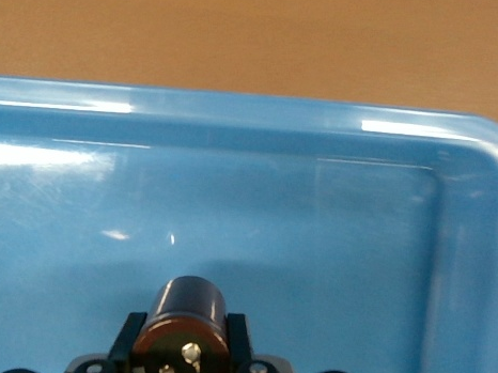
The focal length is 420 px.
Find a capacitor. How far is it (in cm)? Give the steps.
Position in the image: (181, 342)
Endpoints: (144, 324), (229, 365)
Size in pixels = √((229 - 144)² + (365 - 324)²) = 94 px
True size ≈ 2.9 cm
Depth = focal length · true size / size in pixels = 420 · 2.9 / 94 = 13.0 cm
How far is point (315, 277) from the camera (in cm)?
21.1
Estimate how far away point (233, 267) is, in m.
0.209
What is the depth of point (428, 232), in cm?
21.2
